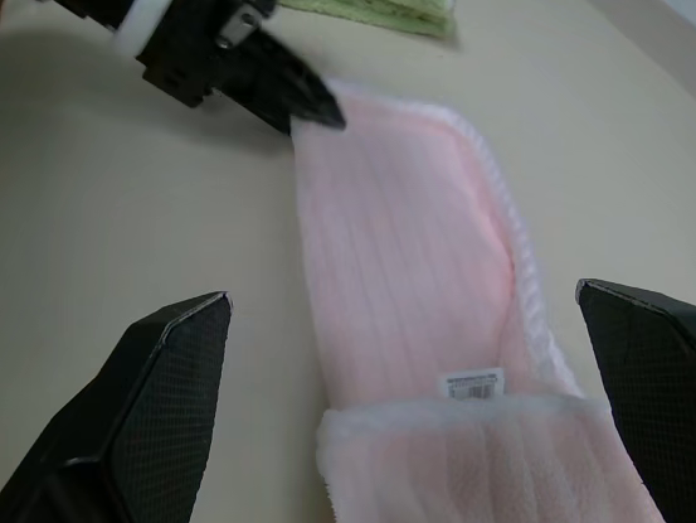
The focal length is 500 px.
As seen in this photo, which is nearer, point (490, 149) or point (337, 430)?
point (337, 430)

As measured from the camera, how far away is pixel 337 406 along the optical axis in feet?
0.557

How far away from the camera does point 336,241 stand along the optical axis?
224 millimetres

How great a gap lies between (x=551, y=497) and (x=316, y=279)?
0.119 m

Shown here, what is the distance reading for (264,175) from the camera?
0.242m

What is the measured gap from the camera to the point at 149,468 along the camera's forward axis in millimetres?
64

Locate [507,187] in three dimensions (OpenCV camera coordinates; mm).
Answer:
(91, -42, 284)

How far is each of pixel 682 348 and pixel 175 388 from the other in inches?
2.87

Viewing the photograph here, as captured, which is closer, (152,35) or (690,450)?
(690,450)

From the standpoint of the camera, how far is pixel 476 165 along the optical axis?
0.278 m

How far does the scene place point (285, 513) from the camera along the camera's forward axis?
13.8cm

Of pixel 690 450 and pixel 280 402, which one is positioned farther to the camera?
pixel 280 402

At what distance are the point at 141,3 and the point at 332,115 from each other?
0.100 m

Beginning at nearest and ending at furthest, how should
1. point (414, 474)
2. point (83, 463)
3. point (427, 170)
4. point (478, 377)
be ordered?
point (83, 463), point (414, 474), point (478, 377), point (427, 170)

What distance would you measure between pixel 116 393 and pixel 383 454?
0.084m

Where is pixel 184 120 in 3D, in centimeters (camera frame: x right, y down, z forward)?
(-8.3, -7.1, 25.5)

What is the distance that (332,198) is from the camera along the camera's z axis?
241 millimetres

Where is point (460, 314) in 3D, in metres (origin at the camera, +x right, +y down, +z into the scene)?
(0.047, 0.022, 0.207)

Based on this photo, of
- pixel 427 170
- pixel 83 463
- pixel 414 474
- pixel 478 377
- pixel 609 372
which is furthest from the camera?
pixel 427 170

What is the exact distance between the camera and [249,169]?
242mm

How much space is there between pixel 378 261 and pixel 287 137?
92 mm

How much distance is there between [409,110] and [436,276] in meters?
0.122

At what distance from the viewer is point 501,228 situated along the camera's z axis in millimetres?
245
